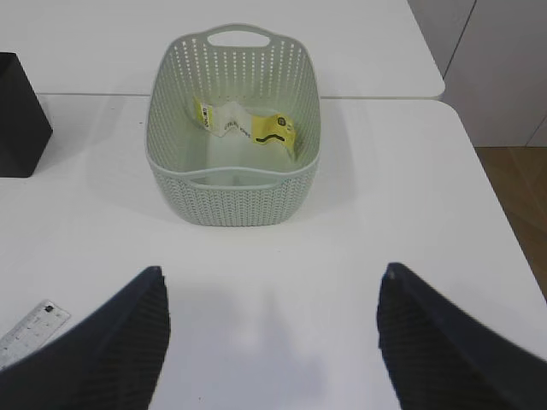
How much left-right adjustment before the fingers are lined up with the basket @ (211, 190)?
Answer: 4.6 cm to the left
Along the gripper's pointing direction, would the basket @ (211, 190) lie beyond a 10 cm advance? (yes/no)
Answer: Yes
